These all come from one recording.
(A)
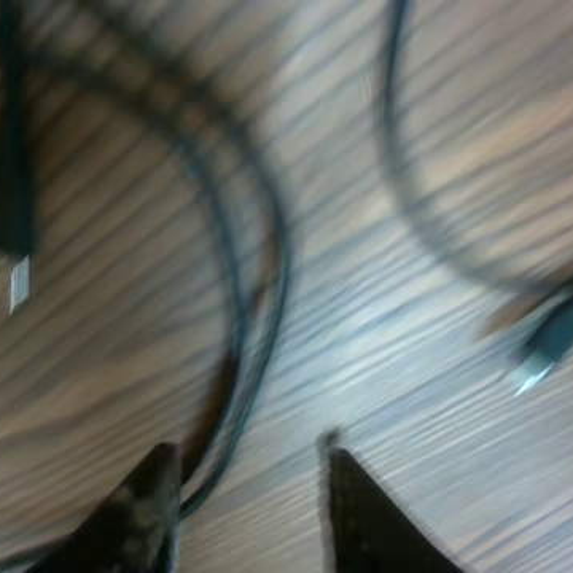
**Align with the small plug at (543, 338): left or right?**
right

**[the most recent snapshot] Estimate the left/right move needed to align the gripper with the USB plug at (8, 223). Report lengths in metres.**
left by 0.066 m

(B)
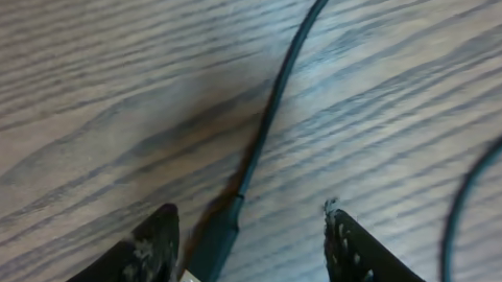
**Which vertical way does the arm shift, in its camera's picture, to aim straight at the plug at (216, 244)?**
down

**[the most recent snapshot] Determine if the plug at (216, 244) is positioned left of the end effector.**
yes

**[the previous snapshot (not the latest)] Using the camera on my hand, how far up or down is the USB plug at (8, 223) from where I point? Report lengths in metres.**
up by 0.027 m

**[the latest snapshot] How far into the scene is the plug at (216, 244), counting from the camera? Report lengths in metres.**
about 0.137 m

